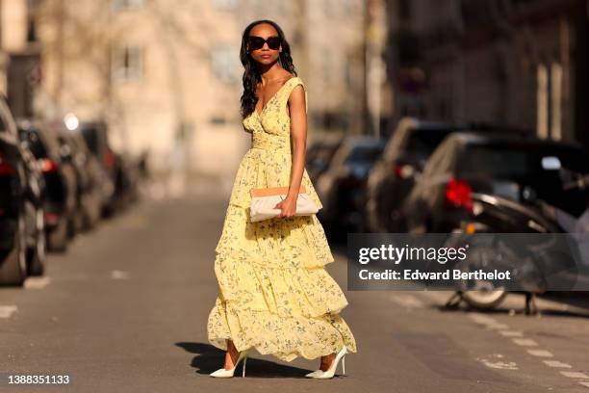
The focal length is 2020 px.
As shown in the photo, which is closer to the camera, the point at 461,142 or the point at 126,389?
the point at 126,389

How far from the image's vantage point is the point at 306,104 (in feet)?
35.3

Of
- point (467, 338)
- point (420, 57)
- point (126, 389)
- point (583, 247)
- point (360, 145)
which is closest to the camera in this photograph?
point (126, 389)

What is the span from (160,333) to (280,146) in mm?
3336

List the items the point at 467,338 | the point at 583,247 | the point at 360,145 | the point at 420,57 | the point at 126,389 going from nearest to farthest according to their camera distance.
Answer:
the point at 126,389, the point at 467,338, the point at 583,247, the point at 360,145, the point at 420,57

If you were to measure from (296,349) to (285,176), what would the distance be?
935 mm

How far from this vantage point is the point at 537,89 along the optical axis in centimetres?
4309

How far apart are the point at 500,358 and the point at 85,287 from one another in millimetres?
6973

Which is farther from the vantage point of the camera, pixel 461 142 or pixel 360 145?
pixel 360 145

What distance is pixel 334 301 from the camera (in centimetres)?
1080

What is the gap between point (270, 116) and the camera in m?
10.8

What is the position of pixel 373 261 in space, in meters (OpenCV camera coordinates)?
(0.91, 0.75, 23.27)

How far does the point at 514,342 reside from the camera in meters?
14.0

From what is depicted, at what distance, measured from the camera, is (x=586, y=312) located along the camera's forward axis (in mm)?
16984

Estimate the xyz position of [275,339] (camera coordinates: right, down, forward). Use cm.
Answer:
(-10, 75, 1067)

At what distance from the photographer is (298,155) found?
422 inches

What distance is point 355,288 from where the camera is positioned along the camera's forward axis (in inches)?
764

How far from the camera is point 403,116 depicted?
65438 mm

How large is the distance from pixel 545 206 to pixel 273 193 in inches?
274

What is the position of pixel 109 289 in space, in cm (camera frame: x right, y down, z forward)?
(-171, 86, 1867)

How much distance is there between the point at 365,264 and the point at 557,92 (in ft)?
63.0

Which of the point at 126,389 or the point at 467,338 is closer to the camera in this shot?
the point at 126,389

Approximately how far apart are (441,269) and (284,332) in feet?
21.0
